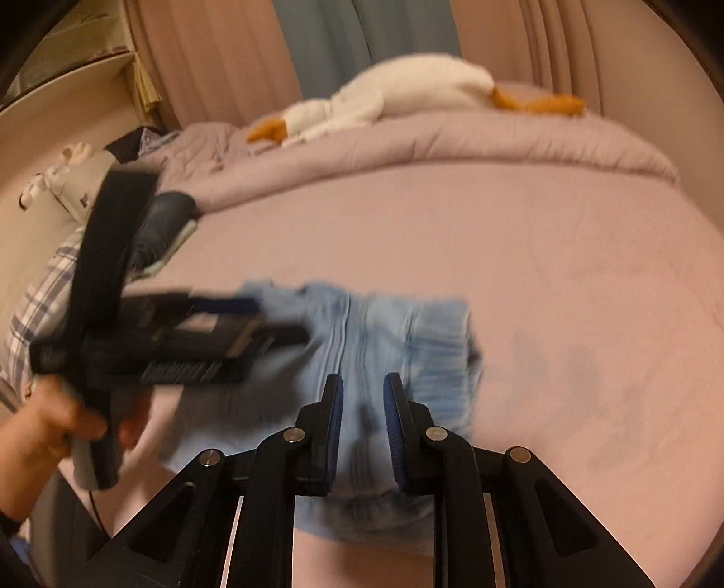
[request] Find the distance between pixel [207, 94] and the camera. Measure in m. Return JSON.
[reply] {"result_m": 1.000}
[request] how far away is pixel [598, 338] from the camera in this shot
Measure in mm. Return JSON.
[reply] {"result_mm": 166}
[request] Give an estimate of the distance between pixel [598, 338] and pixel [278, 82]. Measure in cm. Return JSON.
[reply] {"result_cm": 151.8}
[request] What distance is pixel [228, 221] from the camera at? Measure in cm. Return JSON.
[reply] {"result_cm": 53.0}
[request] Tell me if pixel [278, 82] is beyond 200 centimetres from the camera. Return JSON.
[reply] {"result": false}
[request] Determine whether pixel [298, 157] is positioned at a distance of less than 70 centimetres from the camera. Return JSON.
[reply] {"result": true}
